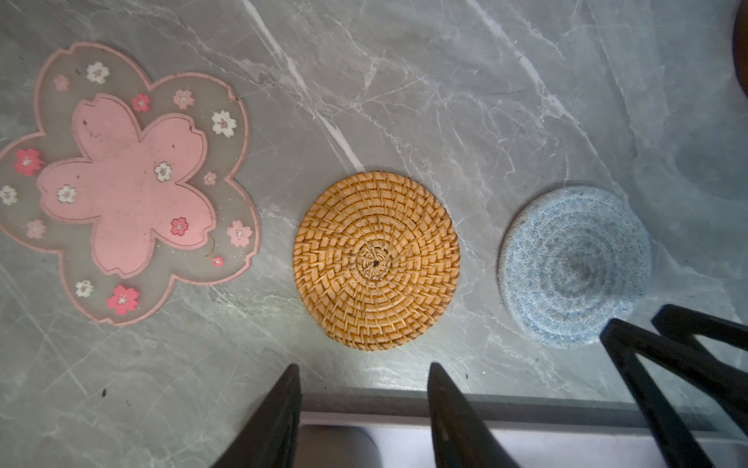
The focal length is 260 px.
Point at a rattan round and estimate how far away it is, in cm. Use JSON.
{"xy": [375, 249], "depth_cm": 16.9}
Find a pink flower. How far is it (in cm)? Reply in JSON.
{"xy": [123, 301], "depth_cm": 16.2}
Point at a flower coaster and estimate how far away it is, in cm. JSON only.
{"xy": [120, 192], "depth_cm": 15.8}
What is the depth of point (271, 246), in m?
0.168
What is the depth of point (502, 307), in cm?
18.4
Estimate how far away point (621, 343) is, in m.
0.132
